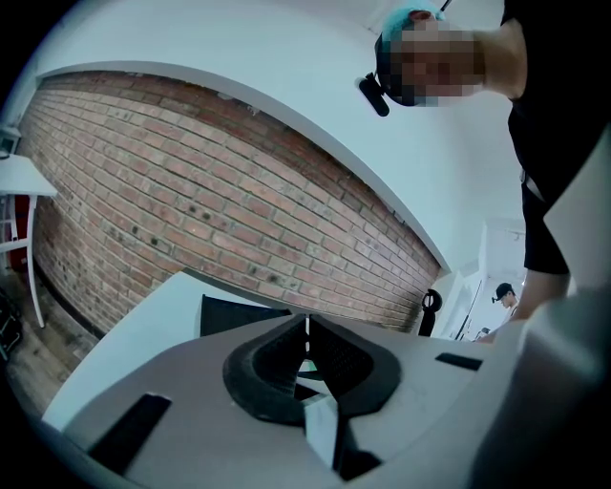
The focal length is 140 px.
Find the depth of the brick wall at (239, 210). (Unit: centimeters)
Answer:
49.6 centimeters
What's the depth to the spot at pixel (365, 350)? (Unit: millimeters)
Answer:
55 millimeters
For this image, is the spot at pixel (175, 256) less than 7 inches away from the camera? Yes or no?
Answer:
No
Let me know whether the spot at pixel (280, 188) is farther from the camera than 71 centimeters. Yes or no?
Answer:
No
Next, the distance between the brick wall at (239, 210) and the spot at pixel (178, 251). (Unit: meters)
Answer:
0.283 meters
